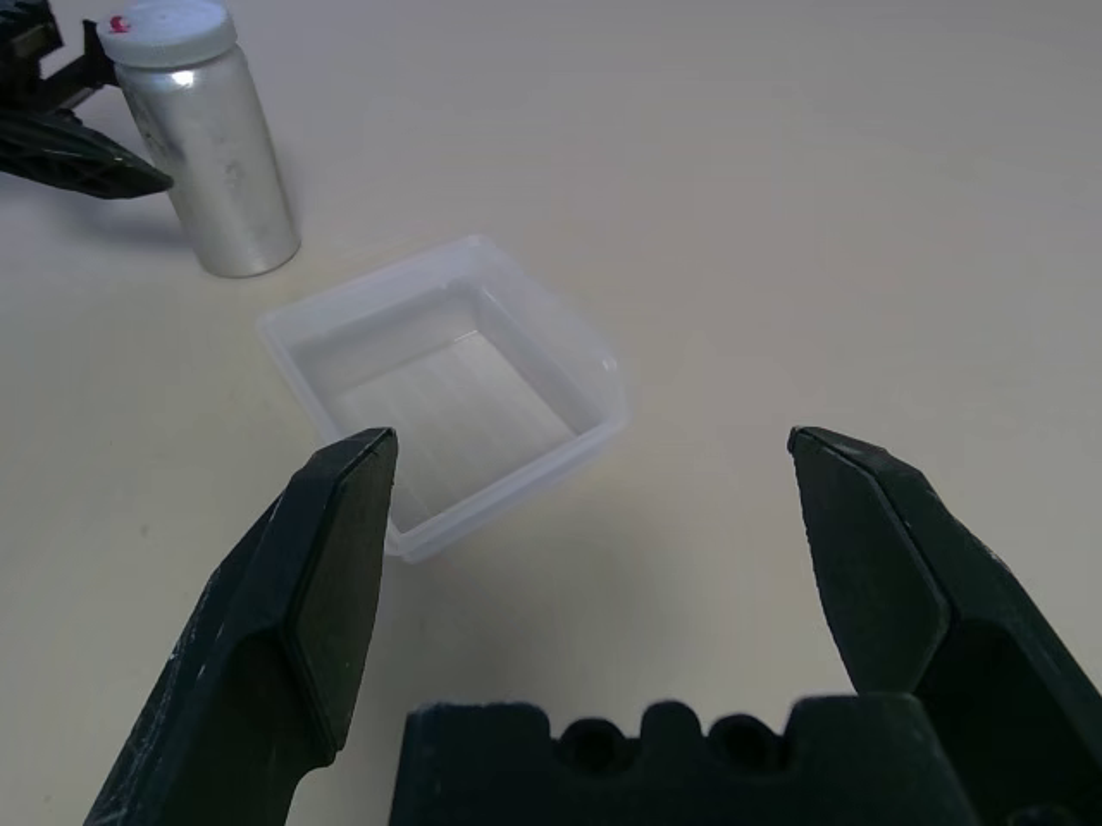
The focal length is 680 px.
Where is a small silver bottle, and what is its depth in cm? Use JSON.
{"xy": [181, 67], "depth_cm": 26.5}
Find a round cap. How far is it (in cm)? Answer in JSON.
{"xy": [159, 33], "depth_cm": 26.0}
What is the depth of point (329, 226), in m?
0.37
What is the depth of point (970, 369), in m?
0.30
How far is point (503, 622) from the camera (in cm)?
22.4
